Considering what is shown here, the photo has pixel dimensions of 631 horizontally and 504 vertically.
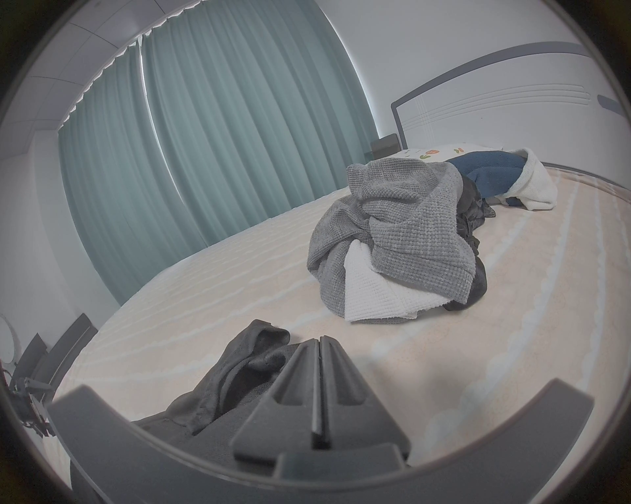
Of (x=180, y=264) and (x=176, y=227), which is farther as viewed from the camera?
(x=176, y=227)

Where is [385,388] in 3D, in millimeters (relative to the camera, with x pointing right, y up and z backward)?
(50, -98, -96)

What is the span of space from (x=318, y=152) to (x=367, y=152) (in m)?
0.447

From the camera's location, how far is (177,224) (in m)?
1.176

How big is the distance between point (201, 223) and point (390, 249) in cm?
149.4

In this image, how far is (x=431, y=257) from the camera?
0.103 metres

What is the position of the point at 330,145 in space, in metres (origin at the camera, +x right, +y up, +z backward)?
(0.123, 0.846, -1.219)

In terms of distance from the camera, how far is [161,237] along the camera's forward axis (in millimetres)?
1180

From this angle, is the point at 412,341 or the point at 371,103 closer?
the point at 412,341

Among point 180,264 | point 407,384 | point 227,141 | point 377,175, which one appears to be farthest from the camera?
point 227,141

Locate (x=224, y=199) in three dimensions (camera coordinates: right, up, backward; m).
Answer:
(-0.702, 0.405, -1.196)

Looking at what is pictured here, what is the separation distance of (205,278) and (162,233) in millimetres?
1254

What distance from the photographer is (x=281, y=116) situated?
3.419 feet

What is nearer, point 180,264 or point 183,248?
point 180,264

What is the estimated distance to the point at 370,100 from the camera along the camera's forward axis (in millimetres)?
1048

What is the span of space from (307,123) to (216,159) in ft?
2.413

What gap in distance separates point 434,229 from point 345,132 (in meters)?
1.468

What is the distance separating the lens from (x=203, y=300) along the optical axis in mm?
325

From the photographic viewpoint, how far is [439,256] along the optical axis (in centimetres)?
10.0

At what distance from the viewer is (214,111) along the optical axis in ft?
3.020

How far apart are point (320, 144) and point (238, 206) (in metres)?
0.799

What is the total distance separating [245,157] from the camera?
1109 millimetres

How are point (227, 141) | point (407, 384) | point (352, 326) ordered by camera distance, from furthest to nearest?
point (227, 141) → point (352, 326) → point (407, 384)
